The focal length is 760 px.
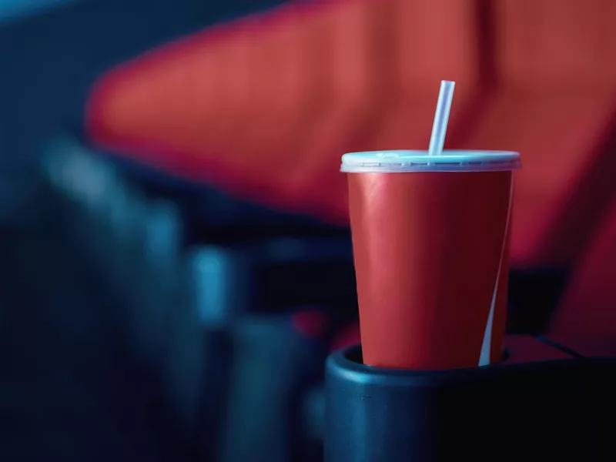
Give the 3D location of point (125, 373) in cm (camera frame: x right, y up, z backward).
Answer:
(-36, -28, -151)

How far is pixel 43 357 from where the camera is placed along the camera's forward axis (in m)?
1.65

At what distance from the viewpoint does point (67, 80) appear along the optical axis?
4.98 m

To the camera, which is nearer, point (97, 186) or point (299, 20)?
point (299, 20)

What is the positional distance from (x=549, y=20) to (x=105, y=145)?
354 centimetres

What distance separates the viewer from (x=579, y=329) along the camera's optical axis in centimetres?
61

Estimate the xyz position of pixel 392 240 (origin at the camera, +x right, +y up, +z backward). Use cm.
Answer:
(5, -1, -46)

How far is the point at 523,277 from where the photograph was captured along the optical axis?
2.17 ft

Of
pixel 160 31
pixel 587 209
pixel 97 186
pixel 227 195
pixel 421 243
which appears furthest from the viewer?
pixel 160 31

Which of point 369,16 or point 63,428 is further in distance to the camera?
point 369,16

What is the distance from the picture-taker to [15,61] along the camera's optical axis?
513 centimetres

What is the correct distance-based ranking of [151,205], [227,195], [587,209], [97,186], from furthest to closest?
[97,186]
[227,195]
[151,205]
[587,209]

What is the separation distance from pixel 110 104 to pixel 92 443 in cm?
342

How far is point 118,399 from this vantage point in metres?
1.37

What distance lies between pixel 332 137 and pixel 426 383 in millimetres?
1051

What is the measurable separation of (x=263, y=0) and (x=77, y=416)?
1666 millimetres

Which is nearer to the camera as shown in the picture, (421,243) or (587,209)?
(421,243)

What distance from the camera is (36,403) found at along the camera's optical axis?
136 centimetres

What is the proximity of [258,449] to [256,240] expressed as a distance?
247 mm

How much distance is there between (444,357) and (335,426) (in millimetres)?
86

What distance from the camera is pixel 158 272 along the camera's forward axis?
128cm

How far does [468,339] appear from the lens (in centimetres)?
47

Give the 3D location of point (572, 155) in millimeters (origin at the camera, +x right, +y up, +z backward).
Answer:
(258, 73, -745)
